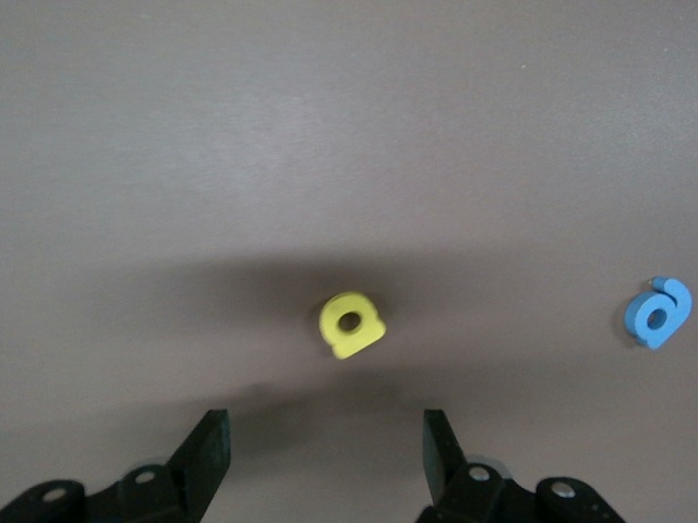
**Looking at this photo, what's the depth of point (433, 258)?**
19 cm from the camera.

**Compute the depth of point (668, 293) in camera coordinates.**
Close to 20 cm.

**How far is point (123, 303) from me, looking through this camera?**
Maybe 18 cm.

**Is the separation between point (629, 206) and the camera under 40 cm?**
yes

